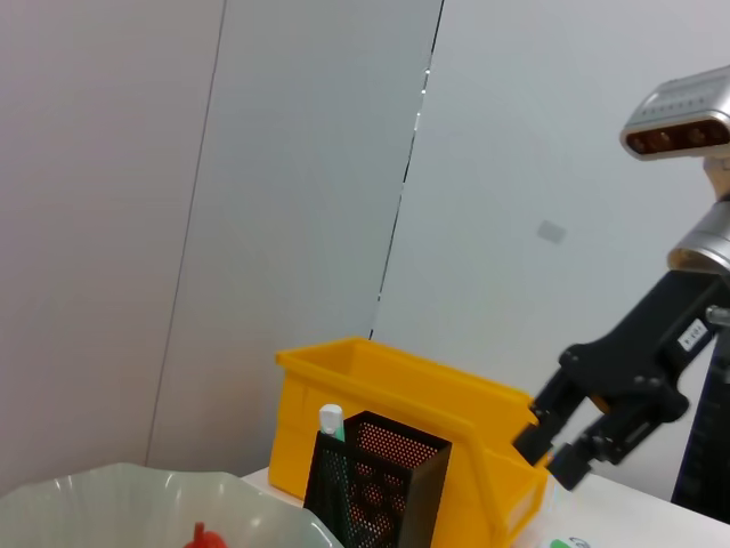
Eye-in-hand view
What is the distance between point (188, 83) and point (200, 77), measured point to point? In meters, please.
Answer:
Approximately 0.013 meters.
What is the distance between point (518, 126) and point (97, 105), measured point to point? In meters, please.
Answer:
Approximately 0.540 meters.
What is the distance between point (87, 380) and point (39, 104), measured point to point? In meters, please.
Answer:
Approximately 0.199 meters.
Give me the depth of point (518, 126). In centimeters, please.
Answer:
Approximately 84.8 centimeters.
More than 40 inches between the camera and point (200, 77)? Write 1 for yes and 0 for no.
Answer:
0
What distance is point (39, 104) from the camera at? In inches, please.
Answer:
Approximately 16.6 inches.
